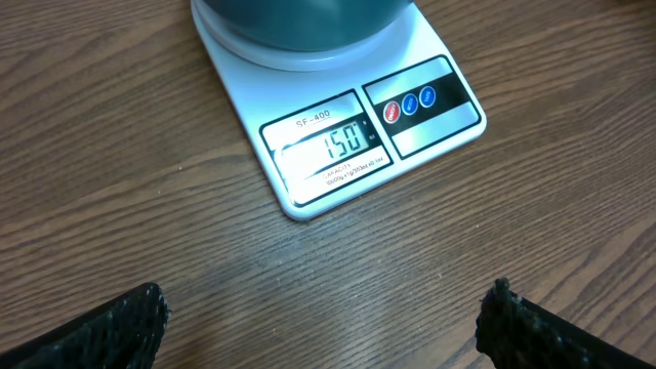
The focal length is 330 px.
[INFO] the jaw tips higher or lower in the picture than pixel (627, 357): higher
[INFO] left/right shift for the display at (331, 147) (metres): 0.002 to the right
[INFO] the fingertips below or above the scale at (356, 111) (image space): below
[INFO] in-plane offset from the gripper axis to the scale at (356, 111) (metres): 0.018 to the right, 0.021 up
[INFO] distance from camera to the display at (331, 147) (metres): 0.206
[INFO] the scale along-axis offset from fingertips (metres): 0.142
